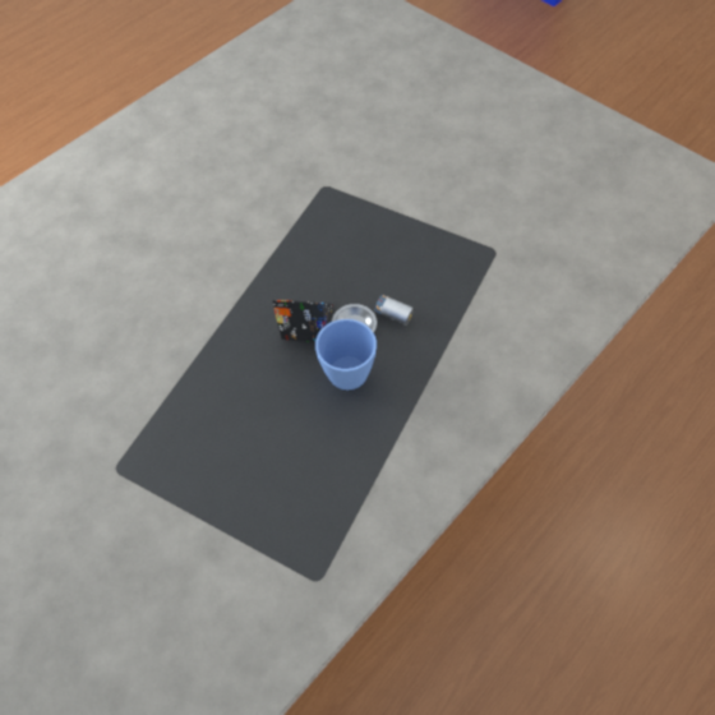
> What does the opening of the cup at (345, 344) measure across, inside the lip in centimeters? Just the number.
9
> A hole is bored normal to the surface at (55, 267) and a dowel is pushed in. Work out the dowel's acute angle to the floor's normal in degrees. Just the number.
0
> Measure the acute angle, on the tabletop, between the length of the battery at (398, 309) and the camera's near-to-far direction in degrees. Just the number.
58
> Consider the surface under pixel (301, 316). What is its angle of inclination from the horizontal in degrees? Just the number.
90
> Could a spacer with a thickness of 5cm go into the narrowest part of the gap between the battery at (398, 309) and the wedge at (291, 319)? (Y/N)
Y
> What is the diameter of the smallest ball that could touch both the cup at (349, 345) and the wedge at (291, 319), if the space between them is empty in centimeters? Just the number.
2
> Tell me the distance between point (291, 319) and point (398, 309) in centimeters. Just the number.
19
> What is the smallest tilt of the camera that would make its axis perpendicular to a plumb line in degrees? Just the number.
60
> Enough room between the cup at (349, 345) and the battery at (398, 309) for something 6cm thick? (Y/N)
Y
